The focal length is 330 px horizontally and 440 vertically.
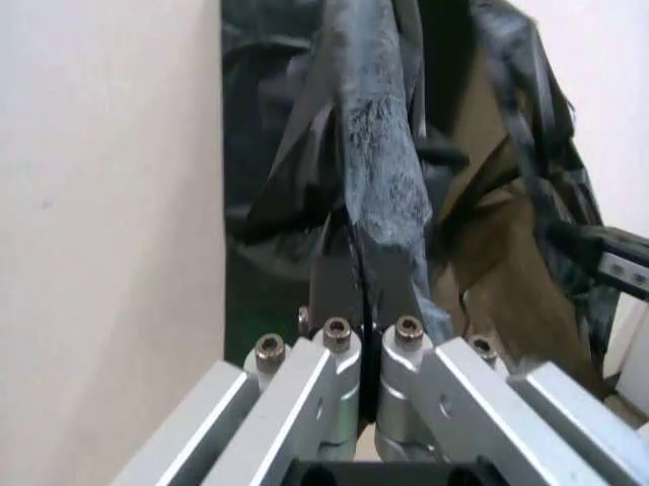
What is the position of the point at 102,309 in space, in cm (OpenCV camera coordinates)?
(-22.9, 5.0, 34.3)

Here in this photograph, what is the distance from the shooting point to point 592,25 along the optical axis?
1.513 ft

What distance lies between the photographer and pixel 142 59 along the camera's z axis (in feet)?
0.935

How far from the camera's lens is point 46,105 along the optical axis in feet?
0.892

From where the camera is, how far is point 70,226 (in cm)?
30.8

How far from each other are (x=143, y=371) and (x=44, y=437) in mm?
116

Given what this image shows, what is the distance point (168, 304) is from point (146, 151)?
0.130 m

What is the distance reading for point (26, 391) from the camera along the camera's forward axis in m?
0.343

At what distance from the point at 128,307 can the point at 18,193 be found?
121mm

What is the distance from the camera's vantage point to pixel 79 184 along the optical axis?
299 millimetres

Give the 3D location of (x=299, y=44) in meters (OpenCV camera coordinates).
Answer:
(-0.017, -0.123, 0.266)

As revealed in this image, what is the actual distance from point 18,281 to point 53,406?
11.9 centimetres

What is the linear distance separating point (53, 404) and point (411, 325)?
1.416 ft

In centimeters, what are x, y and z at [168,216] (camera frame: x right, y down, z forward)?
(-15.7, -2.3, 33.7)

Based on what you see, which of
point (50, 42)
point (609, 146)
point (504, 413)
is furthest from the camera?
point (609, 146)

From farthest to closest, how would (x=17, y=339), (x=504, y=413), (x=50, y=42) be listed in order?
1. (x=17, y=339)
2. (x=50, y=42)
3. (x=504, y=413)

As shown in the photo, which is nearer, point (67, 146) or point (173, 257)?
point (67, 146)

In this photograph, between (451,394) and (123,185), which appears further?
(123,185)

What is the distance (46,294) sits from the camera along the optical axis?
319 millimetres

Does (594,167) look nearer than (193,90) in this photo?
No

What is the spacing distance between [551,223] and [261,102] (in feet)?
0.749

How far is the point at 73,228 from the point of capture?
309mm

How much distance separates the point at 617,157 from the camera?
0.579 metres
